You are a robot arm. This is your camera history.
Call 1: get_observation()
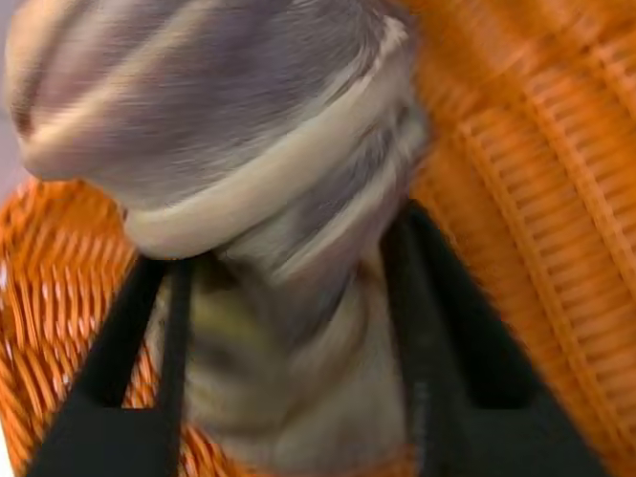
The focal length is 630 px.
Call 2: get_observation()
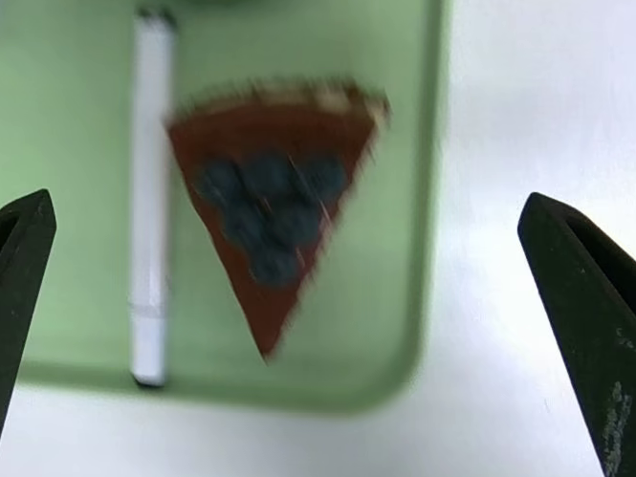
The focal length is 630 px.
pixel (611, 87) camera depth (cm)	23
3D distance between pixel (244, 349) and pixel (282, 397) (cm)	3
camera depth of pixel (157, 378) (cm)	26
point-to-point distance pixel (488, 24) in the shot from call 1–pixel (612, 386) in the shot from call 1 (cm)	13
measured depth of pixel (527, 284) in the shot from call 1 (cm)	24
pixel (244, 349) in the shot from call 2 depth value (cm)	26
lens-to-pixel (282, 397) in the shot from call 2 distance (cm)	26
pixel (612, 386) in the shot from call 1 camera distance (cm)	22
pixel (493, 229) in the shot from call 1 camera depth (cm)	25
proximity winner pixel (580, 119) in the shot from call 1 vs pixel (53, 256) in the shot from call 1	pixel (580, 119) in the shot from call 1
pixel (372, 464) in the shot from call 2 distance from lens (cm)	27
